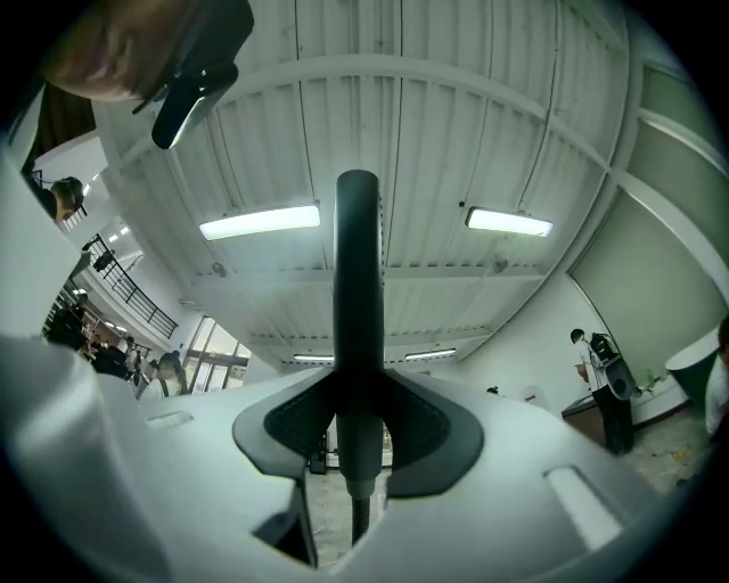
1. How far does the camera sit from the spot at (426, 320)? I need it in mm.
I'd estimate 2873mm.
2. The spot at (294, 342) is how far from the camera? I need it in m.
About 3.258m.
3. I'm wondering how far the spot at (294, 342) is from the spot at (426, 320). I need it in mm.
2577mm
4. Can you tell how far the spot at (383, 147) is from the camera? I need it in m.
The spot at (383, 147) sits about 1.055m away.
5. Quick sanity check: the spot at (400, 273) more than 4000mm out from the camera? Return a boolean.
false
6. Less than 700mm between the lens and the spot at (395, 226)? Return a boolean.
false
